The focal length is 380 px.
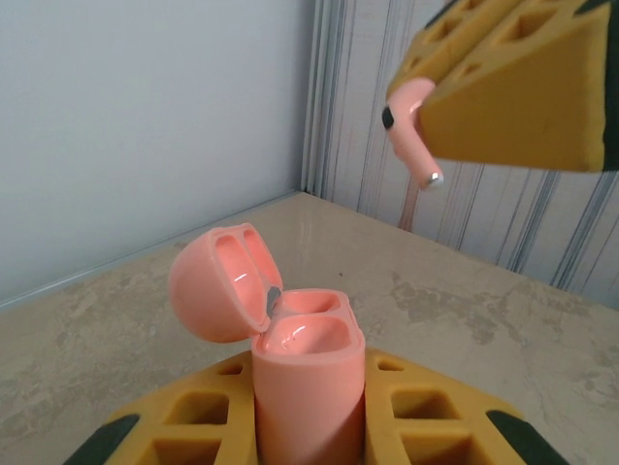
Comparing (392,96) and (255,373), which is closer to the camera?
(255,373)

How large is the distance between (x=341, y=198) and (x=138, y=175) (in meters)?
0.450

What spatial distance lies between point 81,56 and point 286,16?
1.377 feet

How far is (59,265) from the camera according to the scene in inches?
23.30

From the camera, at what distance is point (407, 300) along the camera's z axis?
544 millimetres

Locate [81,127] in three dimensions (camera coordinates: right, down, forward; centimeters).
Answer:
(-33.3, -15.3, 54.4)

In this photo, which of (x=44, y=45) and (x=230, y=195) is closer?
(x=44, y=45)

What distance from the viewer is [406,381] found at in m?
0.071

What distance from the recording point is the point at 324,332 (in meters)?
0.074

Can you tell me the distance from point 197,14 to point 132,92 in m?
0.172

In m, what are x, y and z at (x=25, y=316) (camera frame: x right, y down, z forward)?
(-0.344, 0.102, 0.450)

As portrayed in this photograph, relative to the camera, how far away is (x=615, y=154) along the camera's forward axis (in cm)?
8.6

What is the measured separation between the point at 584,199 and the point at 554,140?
0.648 m

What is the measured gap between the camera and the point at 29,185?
0.518 metres

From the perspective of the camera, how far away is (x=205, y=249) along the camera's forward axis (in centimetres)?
6.5

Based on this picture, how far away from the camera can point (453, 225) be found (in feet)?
2.466

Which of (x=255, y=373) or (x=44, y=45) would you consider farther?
(x=44, y=45)

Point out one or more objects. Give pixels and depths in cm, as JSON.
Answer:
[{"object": "open charging case", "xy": [308, 339], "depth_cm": 7.2}]
